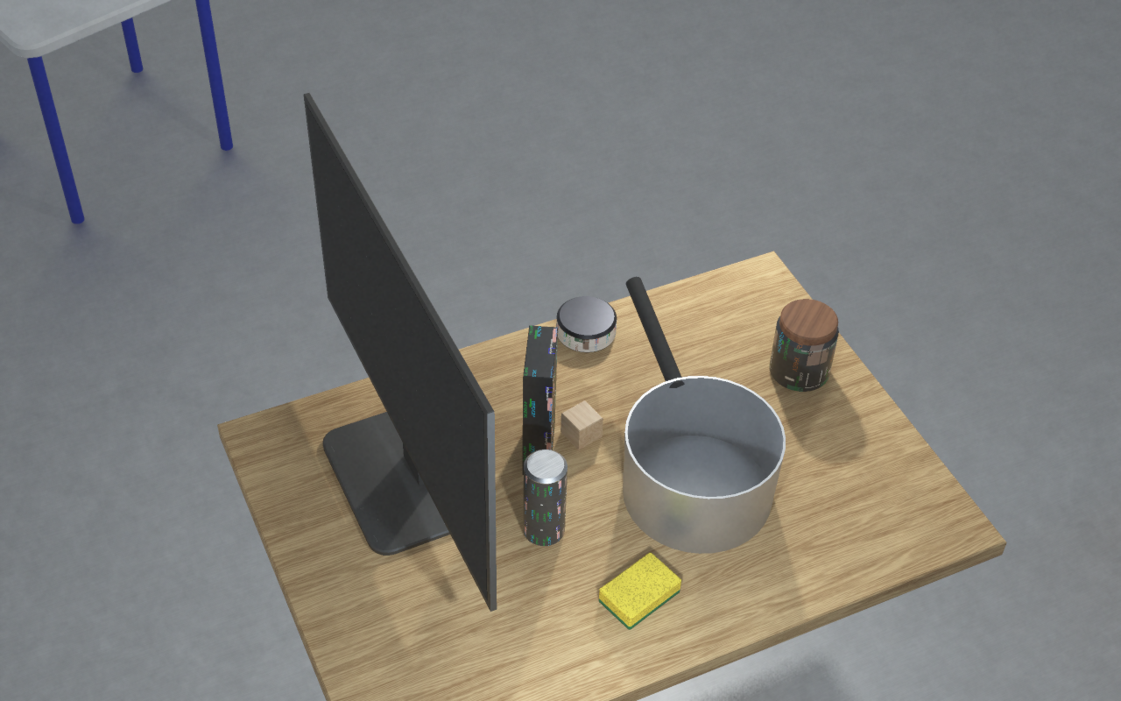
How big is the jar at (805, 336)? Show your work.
Physical size ~ 12.6 cm
Opposite edges: (795, 389), (813, 299)
Size in pixels = sqrt((813 - 795)**2 + (389 - 299)**2) = 92 px
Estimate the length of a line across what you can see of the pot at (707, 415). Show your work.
Physical size ~ 18.9 cm
Opposite edges: (629, 414), (778, 416)
Size in pixels = sqrt((778 - 629)**2 + (416 - 414)**2) = 149 px
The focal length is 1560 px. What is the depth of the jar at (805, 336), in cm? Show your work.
Distance = focal length * physical size / size in pixels = 1560 * 12.6 / 92 = 213.7 cm
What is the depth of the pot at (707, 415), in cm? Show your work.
Distance = focal length * physical size / size in pixels = 1560 * 18.9 / 149 = 197.9 cm
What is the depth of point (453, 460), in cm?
175.1
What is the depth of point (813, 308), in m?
2.118
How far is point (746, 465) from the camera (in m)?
2.059
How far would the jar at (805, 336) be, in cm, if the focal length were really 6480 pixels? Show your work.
Distance = focal length * physical size / size in pixels = 6480 * 12.6 / 92 = 887.5 cm
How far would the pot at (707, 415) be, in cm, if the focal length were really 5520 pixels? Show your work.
Distance = focal length * physical size / size in pixels = 5520 * 18.9 / 149 = 700.2 cm
